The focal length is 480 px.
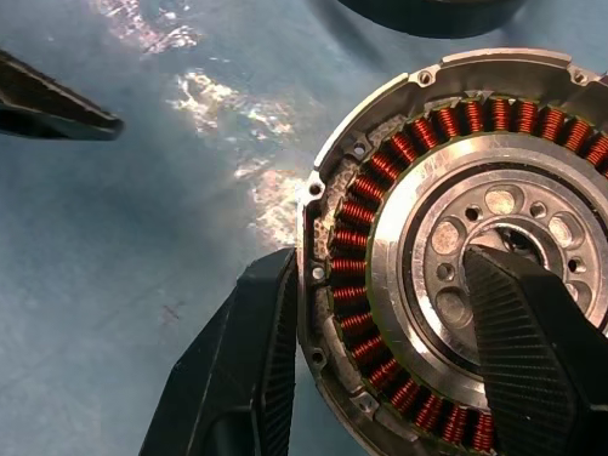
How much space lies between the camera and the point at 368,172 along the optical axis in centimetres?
11.0

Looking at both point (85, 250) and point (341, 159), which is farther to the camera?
point (85, 250)

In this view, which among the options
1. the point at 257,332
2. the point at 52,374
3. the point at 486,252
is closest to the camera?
the point at 257,332

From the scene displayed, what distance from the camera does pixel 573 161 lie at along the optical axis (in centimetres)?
10.9

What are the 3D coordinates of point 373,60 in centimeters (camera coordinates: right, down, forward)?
(2.4, -5.8, 16.3)

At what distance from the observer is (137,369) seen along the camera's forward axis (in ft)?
0.47

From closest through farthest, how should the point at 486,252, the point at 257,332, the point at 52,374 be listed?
the point at 257,332 < the point at 486,252 < the point at 52,374

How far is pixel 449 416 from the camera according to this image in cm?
10.2

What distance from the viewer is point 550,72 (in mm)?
105

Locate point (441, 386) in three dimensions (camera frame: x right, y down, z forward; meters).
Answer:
(0.029, 0.034, 0.103)

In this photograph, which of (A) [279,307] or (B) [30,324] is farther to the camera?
(B) [30,324]

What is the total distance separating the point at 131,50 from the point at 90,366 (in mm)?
107

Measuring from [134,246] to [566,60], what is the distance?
130 millimetres

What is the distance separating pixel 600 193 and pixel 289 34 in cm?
11.3

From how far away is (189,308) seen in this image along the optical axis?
0.15 m

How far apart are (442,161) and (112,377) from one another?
0.11 m

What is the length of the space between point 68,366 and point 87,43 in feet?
0.36

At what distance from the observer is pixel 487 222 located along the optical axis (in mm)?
107

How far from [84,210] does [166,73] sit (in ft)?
0.18

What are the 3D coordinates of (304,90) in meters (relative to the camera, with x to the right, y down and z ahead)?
(0.000, -0.047, 0.162)

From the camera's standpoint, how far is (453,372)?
103 mm

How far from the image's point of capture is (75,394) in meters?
0.14
